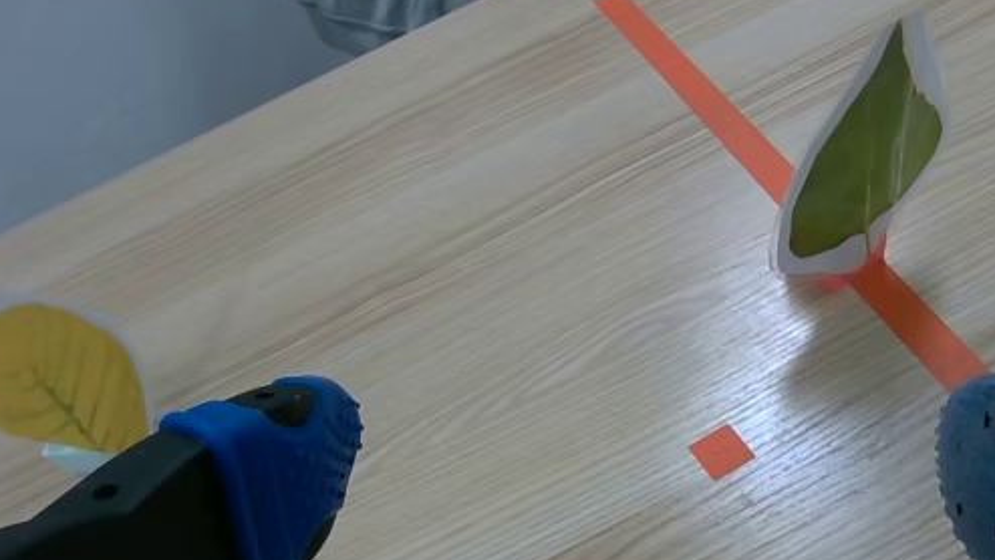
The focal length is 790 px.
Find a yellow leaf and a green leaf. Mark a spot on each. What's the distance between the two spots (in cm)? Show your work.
Yellow leaf: at (63, 381), depth ≈ 33.8 cm
Green leaf: at (867, 150), depth ≈ 29.3 cm
Offset across the image ≈ 34.1 cm
Depth offset = 33.8 - 29.3 = 4.5 cm
Straight-line distance = sqrt(offset across the image^2 + depth offset^2) = sqrt(34.1^2 + 4.5^2) = 34.4 cm
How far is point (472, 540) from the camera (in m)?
0.334
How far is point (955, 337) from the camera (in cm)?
33.3
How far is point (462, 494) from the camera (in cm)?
34.7
